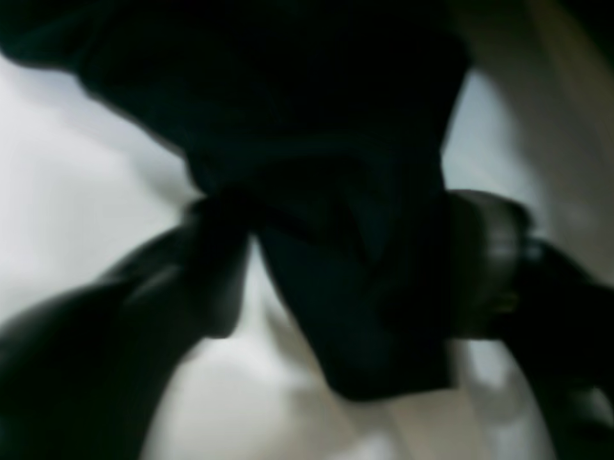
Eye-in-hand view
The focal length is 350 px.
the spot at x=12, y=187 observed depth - 124 mm
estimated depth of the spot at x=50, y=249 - 119 mm
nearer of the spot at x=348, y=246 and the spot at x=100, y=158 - the spot at x=348, y=246
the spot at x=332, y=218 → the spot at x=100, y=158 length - 80 mm
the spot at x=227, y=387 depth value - 110 mm
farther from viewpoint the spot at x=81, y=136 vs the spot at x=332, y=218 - the spot at x=81, y=136
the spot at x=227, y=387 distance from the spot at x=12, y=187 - 94 mm
